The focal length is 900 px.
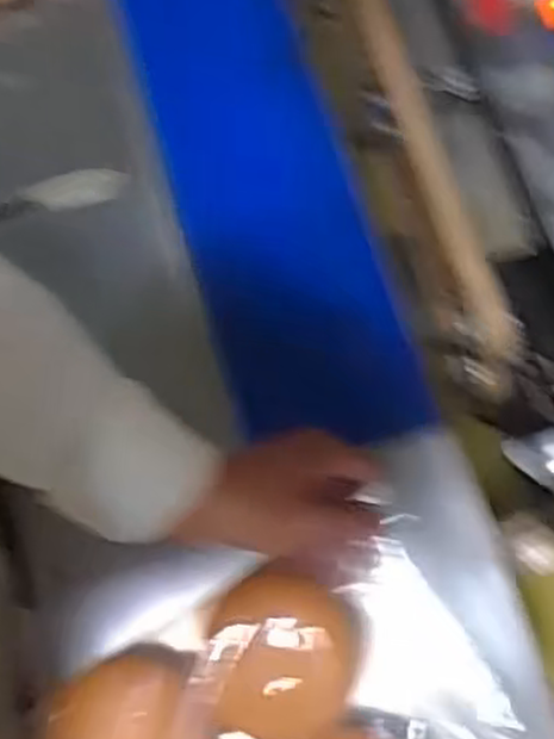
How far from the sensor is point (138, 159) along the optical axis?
0.688 meters

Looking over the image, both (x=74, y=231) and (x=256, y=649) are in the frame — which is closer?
(x=256, y=649)

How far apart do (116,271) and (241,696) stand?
31.1 centimetres

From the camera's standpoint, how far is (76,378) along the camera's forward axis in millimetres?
451

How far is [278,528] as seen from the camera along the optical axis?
1.670ft

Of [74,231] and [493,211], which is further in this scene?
[74,231]

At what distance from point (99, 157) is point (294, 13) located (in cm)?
20.3

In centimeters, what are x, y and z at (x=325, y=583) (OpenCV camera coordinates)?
(2.9, 12.4, 54.8)

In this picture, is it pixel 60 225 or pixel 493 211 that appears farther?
pixel 60 225

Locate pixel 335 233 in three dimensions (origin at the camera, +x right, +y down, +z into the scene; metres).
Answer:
(0.052, -0.121, 0.784)

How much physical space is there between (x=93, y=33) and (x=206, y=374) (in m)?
0.328

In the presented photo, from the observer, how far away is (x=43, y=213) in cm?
67.2

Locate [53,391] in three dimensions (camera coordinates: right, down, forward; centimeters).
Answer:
(-10.7, 0.9, 44.0)

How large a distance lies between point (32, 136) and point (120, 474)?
33.6 cm

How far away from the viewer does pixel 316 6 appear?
27.43 inches

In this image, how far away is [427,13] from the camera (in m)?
0.578

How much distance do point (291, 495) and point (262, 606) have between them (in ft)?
0.270

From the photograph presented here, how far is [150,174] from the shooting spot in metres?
0.689

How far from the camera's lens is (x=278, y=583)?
55.6cm

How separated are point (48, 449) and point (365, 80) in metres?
0.416

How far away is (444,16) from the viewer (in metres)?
0.558
